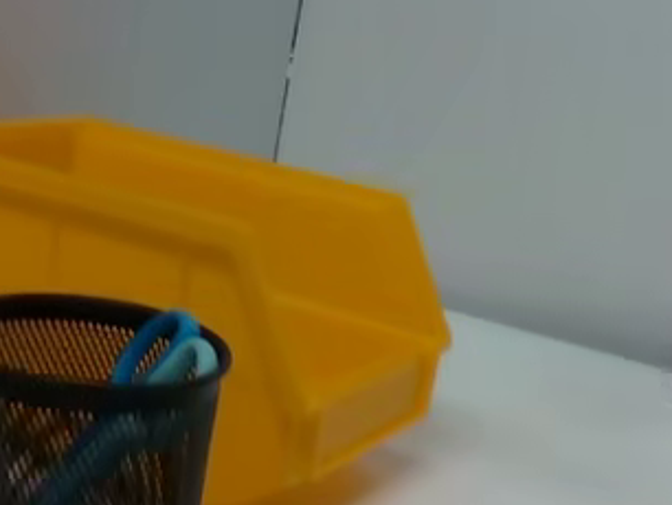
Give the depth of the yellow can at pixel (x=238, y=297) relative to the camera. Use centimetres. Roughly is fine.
It's 49 centimetres away.

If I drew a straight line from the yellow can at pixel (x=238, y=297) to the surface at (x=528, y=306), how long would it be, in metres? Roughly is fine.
That's roughly 0.45 metres.

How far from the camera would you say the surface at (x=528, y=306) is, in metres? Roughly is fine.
The surface at (x=528, y=306) sits about 0.90 metres away.

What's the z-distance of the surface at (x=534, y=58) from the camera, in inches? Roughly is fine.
Depth: 35 inches.

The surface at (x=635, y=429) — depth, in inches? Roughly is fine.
About 28 inches.

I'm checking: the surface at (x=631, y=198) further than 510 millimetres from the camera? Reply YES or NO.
YES.

